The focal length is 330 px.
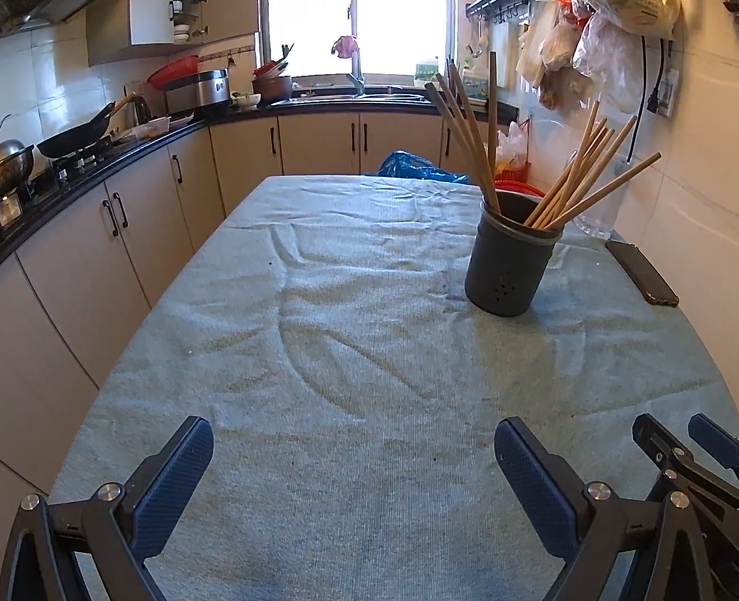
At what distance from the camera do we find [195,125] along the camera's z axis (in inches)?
47.18

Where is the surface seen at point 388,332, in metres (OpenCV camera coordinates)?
(0.016, 0.028, 0.292)

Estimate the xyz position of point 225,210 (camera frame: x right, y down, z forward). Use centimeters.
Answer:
(-76.5, -49.1, 162.3)

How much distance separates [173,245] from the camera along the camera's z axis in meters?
1.199

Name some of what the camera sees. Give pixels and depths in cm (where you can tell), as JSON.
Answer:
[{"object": "dark phone", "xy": [641, 273]}, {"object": "light blue cloth", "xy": [357, 341], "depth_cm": 28.2}, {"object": "dark grey perforated utensil holder", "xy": [511, 254], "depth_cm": 27.3}]

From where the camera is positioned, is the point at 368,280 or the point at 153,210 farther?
the point at 153,210

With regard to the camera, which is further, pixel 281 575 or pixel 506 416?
pixel 506 416

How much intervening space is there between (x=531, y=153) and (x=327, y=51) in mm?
1372

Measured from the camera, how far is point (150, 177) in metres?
0.970

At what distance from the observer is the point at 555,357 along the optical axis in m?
0.274

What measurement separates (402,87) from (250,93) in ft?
2.947

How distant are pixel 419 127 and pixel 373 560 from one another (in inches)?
59.96

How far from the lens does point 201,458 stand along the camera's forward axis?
0.091m

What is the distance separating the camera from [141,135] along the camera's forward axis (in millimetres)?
1023

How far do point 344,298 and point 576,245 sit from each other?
0.390m

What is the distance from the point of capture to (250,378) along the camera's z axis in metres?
0.245

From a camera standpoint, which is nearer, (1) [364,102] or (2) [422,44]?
(1) [364,102]

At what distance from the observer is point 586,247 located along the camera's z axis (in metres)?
0.454
